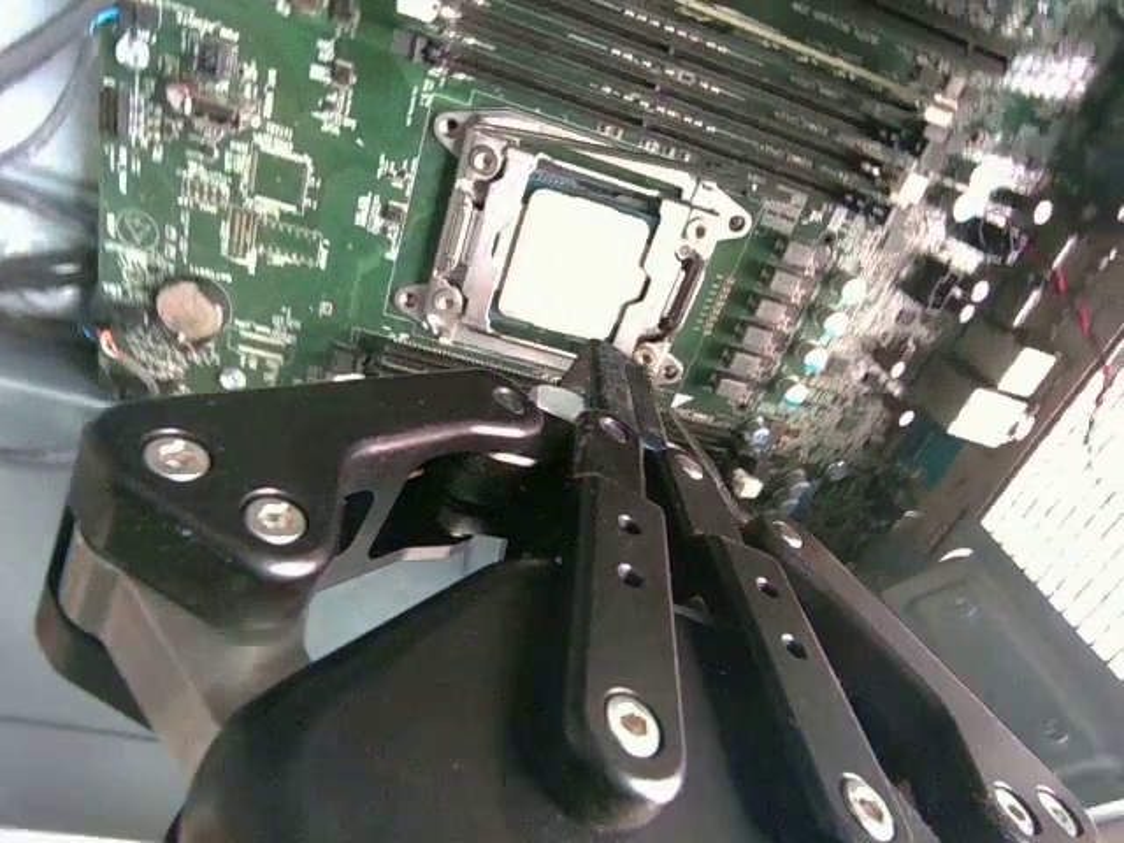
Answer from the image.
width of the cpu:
4 cm.
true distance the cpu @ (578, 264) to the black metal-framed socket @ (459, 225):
4 cm.
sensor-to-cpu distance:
22 cm.
